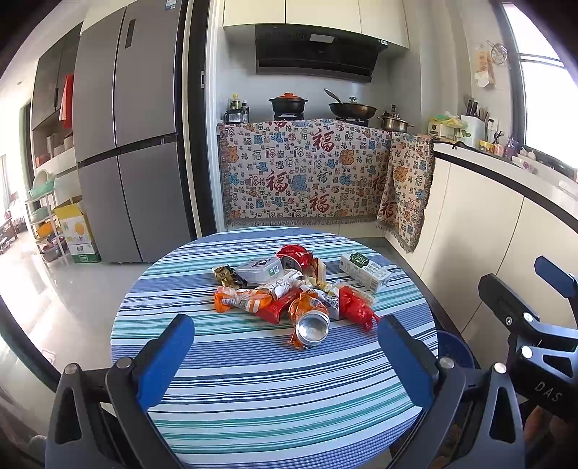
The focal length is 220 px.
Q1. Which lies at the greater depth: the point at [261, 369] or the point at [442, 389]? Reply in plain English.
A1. Probably the point at [261, 369].

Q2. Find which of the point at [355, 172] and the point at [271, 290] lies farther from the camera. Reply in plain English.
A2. It would be the point at [355, 172].

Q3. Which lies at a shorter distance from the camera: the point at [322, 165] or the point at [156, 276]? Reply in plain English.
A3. The point at [156, 276] is closer.

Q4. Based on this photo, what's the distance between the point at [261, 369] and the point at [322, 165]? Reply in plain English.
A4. Approximately 43.3 inches.

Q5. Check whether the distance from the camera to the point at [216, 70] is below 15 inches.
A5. no

